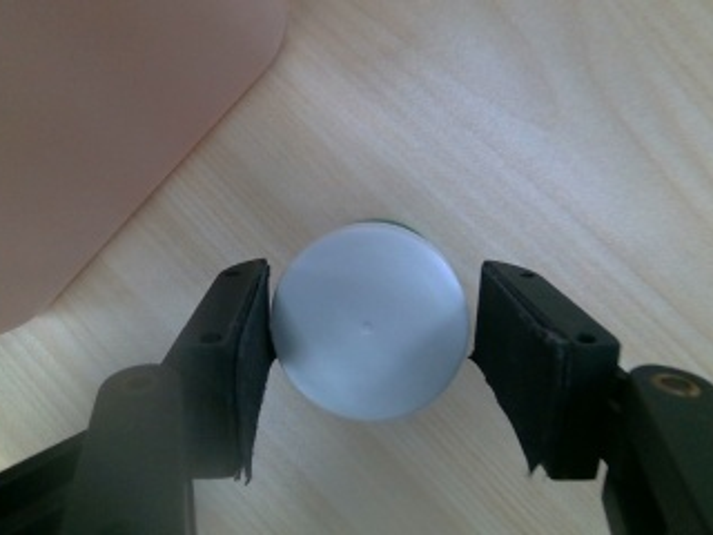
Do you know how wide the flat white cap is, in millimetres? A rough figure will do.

roughly 34 mm

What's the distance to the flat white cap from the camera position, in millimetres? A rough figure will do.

It's about 82 mm away.

